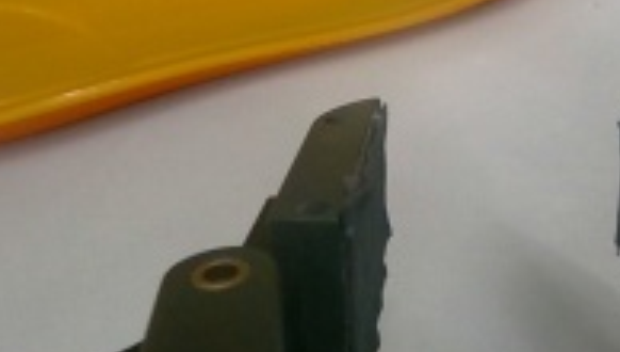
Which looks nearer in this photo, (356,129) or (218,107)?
(356,129)

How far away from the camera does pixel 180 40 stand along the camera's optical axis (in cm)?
17.2

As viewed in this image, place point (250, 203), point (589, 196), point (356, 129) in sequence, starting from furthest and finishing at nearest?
point (250, 203) > point (589, 196) > point (356, 129)

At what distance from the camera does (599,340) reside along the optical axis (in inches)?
4.77

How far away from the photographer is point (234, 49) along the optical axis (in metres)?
0.175

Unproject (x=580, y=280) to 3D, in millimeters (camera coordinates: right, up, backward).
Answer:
(51, -20, -128)

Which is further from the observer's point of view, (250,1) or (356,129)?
(250,1)

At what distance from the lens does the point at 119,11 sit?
0.553ft

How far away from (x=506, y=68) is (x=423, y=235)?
0.047 m

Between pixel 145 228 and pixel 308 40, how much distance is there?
5.8 cm

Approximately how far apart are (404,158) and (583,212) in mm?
41

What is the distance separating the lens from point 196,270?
73 millimetres

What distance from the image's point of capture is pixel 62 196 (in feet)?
0.575

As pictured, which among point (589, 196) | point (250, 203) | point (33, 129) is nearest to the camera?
point (589, 196)

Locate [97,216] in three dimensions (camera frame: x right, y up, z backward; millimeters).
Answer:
(-46, -8, -170)

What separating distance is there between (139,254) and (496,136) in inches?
3.21

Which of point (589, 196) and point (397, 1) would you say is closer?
point (589, 196)

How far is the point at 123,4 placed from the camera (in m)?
0.168

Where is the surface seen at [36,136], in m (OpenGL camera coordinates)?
(-0.067, 0.011, -0.189)

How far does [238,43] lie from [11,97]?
2.12 inches

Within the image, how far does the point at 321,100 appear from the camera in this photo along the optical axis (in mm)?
169

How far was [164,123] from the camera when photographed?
0.589 ft
